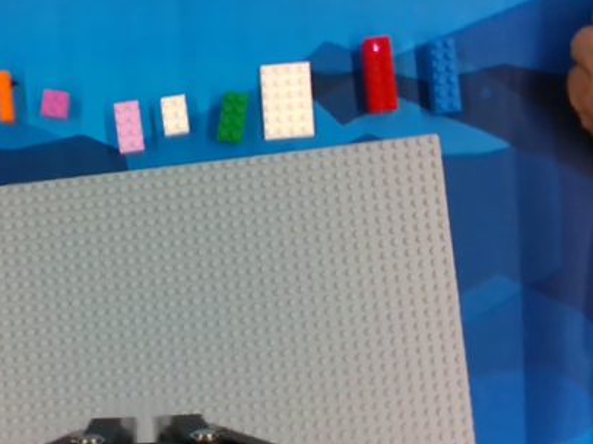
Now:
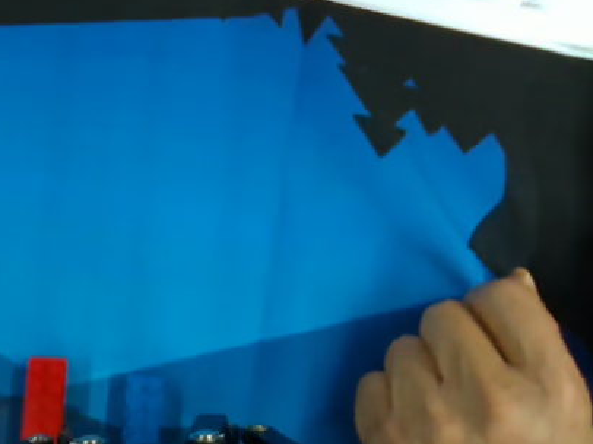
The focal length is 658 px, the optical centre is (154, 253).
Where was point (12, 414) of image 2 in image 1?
[356, 82]
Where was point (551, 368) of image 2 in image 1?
out of view
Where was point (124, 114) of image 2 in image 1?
out of view
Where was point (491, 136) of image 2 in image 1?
out of view
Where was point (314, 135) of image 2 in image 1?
out of view
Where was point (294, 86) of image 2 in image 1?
out of view
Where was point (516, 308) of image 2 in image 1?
out of view
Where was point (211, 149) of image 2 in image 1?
out of view
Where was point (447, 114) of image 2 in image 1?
out of view
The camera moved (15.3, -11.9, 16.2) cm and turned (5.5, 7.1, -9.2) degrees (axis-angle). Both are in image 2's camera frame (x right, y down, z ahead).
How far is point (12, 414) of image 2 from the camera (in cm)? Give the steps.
In image 1: (356, 82)
Lens distortion: small
With the camera's turn undone = (356, 82) rotated by (-5.5, -7.1, 9.2) degrees = (286, 178)
Disparity in x = 286 - 12 = 274 px
Pixels from centre = 286 - 154 = 132 px
Depth = (focal length * move right - pixels from centre * move ahead) / disparity = (658 * 15.3 - 132 * 16.2) / 274 = (10067.4 - 2138.4) / 274 = 7929 / 274 = 28.9 cm
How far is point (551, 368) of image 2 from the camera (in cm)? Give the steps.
In image 1: out of view, so can't triangulate
Estimated depth ≈ 24.6 cm
